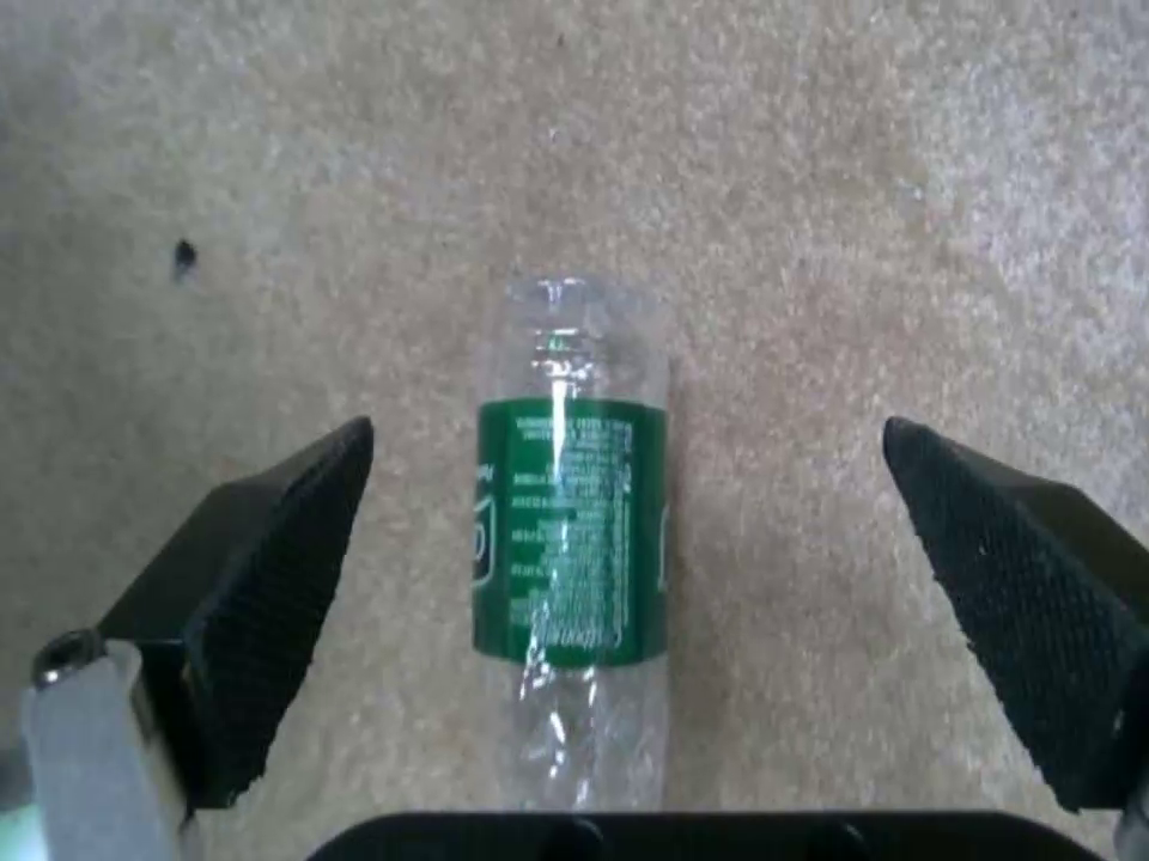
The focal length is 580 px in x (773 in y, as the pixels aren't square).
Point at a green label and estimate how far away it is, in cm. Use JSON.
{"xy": [569, 590], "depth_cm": 15.8}
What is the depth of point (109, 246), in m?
0.23
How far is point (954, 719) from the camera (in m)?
0.21
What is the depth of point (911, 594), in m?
0.22
